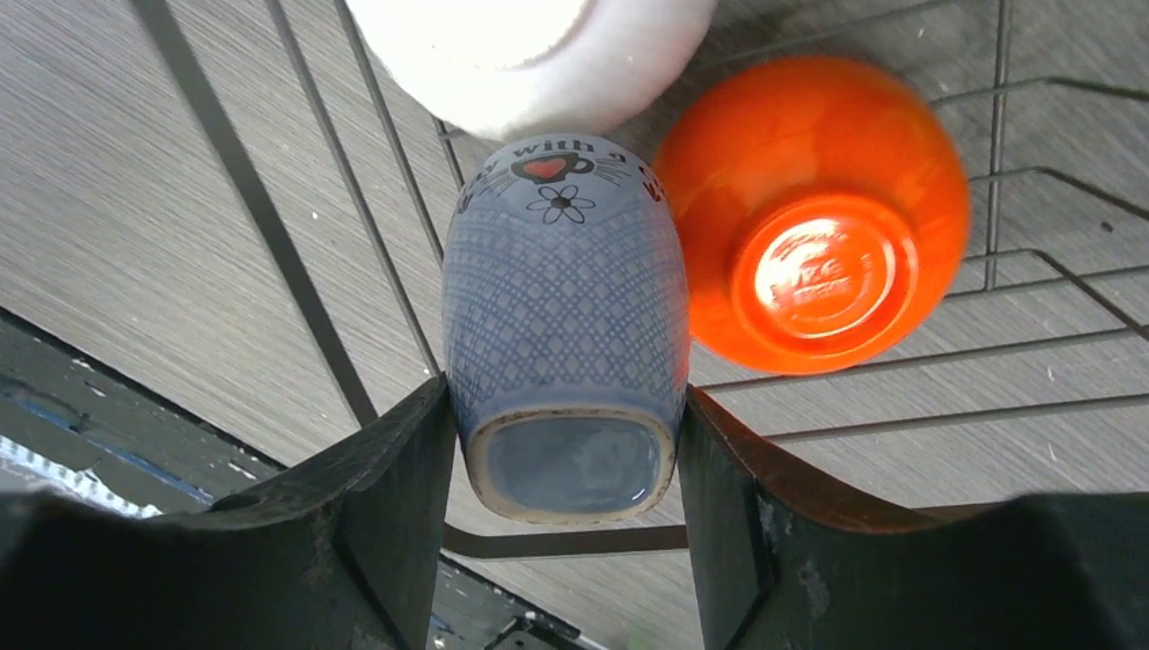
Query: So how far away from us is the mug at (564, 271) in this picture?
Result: About 4.9 inches from the camera.
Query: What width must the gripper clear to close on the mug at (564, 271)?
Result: Looks like 2.2 inches.
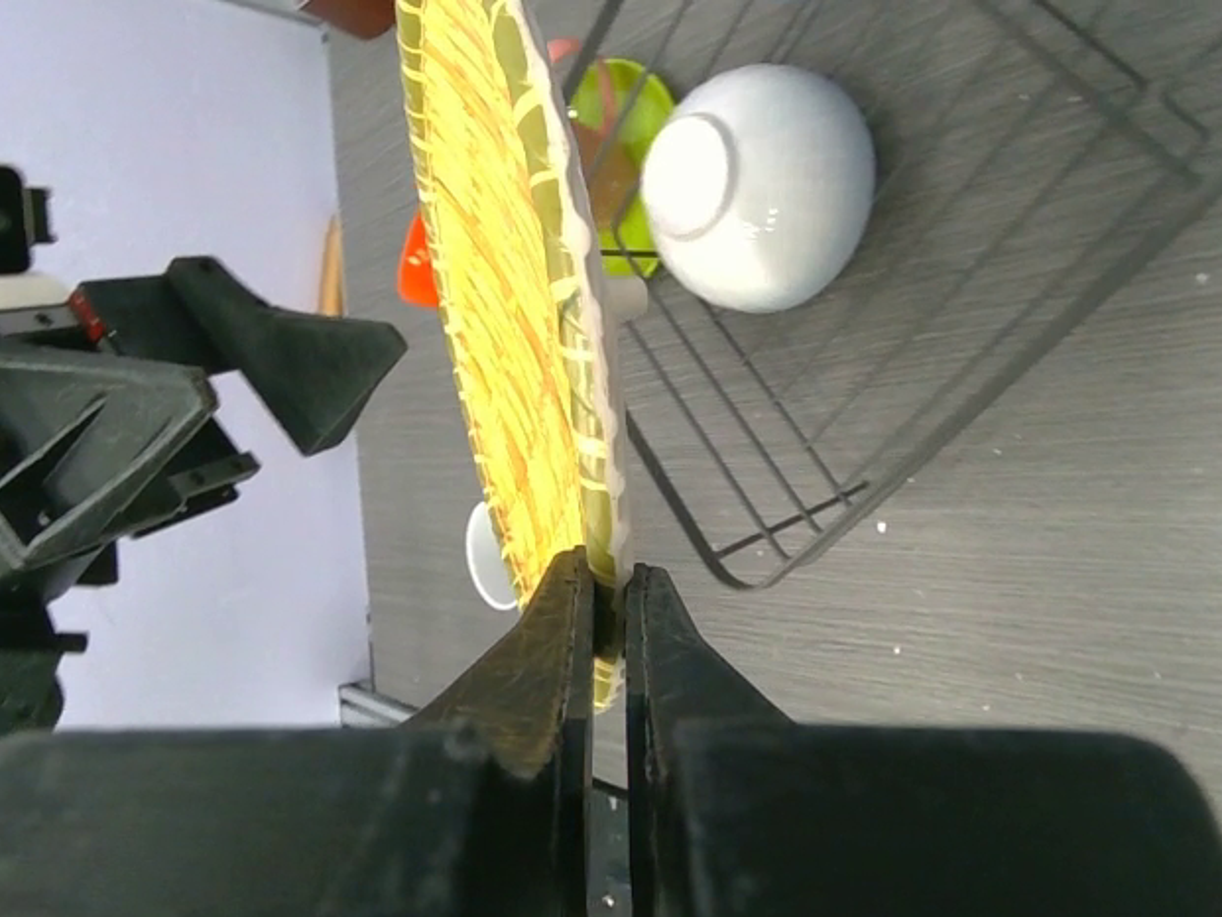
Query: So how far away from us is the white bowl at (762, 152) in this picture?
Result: About 14.5 inches from the camera.
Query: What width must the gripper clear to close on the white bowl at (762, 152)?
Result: Looks like 4.1 inches.
